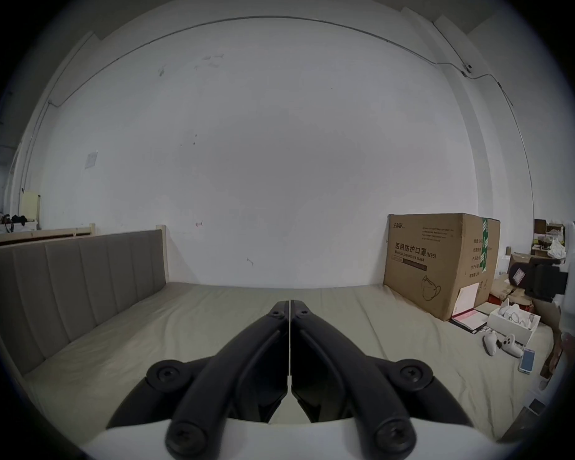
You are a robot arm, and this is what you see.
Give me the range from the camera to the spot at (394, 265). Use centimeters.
101.8 centimeters
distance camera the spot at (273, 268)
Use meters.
1.067 meters
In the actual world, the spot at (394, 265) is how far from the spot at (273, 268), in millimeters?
791 millimeters
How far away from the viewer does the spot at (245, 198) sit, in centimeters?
103.5 centimeters
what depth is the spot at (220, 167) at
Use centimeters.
101.2 centimeters
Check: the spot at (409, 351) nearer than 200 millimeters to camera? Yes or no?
no
